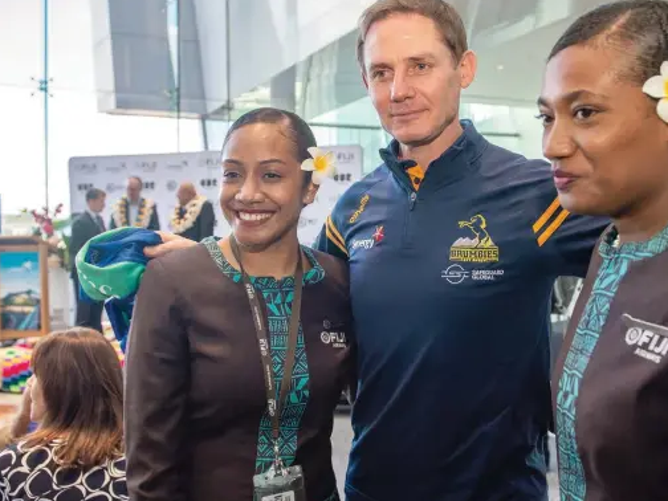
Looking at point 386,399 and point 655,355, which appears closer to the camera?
point 655,355

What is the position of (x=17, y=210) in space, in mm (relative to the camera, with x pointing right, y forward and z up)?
(-4019, 8161, 516)

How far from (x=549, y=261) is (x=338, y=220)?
57cm

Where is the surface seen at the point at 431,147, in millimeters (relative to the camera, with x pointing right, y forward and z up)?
(233, 1544, 247)

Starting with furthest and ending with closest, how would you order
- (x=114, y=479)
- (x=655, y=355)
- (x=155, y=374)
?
(x=114, y=479) → (x=155, y=374) → (x=655, y=355)

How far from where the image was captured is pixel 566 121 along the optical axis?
3.26 feet

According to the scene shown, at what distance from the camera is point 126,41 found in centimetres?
933

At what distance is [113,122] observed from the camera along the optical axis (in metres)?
9.14

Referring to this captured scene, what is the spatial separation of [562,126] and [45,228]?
7.79m

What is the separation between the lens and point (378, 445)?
1.49m

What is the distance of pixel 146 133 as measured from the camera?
937 cm

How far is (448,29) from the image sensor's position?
1523 millimetres

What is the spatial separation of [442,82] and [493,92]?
401 inches

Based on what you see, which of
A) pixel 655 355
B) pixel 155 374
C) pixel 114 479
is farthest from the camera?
pixel 114 479

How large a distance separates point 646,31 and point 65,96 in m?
9.02

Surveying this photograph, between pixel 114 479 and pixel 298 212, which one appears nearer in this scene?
pixel 298 212

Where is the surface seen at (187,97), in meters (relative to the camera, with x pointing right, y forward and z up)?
(-2.26, 9.87, 2.36)

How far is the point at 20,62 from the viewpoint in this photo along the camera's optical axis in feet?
28.1

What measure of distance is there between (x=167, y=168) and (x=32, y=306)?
245 centimetres

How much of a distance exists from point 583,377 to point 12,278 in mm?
7544

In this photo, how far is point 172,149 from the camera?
31.4 ft

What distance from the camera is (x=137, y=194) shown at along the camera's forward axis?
21.3 ft
